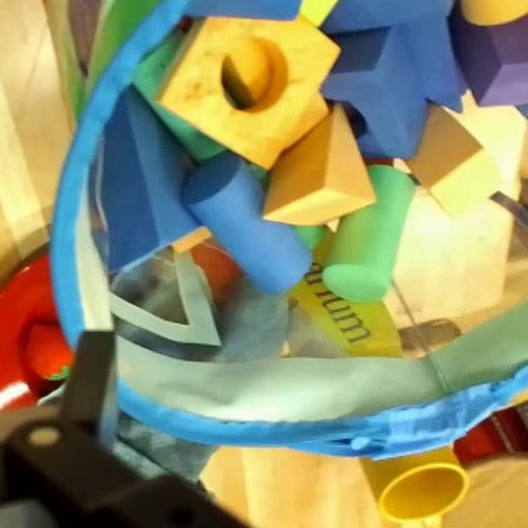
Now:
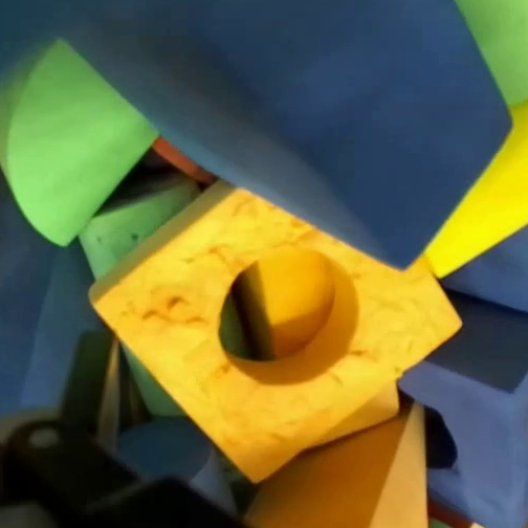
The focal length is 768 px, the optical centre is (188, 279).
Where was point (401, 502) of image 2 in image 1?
[343, 150]
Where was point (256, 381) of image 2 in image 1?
[249, 114]
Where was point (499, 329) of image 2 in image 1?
[360, 42]
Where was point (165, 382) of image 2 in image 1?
[205, 131]
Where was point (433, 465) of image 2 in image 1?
[358, 136]
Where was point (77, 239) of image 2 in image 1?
[132, 81]
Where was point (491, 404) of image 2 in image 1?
[368, 80]
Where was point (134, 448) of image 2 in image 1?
[202, 176]
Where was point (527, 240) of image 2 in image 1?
out of view
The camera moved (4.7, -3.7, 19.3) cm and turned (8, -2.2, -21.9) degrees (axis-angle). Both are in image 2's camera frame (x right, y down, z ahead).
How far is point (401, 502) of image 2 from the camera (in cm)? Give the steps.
In image 1: (343, 150)
Lens distortion: small
With the camera's turn undone = (343, 150) rotated by (-8, 2.2, 21.9) degrees = (389, 328)
Disparity in y = 328 - 502 = -174 px
Pixels from centre = 328 - 279 = 49 px
Depth = (focal length × move down - pixels from centre × move ahead) / disparity = (768 × (-3.7) - 49 × 19.3) / (-174) = (-2841.6 - 945.7) / (-174) = -3787.3 / (-174) = 21.8 cm
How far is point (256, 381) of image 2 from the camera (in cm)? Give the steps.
In image 1: (249, 114)
Lens distortion: small
With the camera's turn undone = (249, 114) rotated by (-8, 2.2, 21.9) degrees = (313, 260)
Disparity in y = 260 - 381 = -121 px
Pixels from centre = 260 - 279 = -19 px
Depth = (focal length × move down - pixels from centre × move ahead) / disparity = (768 × (-3.7) - (-19) × 19.3) / (-121) = (-2841.6 - (-366.7)) / (-121) = -2474.9 / (-121) = 20.5 cm
